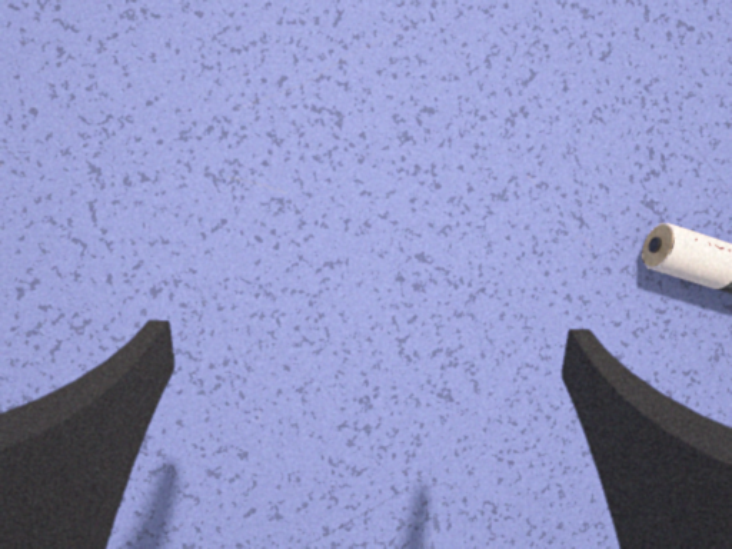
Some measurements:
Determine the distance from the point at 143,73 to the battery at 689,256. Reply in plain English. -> The direct distance between the point at 143,73 and the battery at 689,256 works out to 160 millimetres.
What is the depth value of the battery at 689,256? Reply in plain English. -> The camera sees the battery at 689,256 at a depth of 186 millimetres.
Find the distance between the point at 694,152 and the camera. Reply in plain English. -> The distance between the camera and the point at 694,152 comes out to 200 millimetres.
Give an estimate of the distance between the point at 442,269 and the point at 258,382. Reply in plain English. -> Measured in 3D, the distance from the point at 442,269 to the point at 258,382 is 61 millimetres.
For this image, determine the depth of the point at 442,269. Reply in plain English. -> From the viewpoint of this photo, the point at 442,269 is 187 millimetres away.
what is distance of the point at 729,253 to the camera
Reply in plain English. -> The point at 729,253 lies at roughly 189 millimetres from the camera.
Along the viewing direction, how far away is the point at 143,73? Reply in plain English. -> The point at 143,73 appears at a camera distance of 168 millimetres.
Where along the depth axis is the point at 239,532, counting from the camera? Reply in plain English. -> The distance between the lens and the point at 239,532 is 181 millimetres.
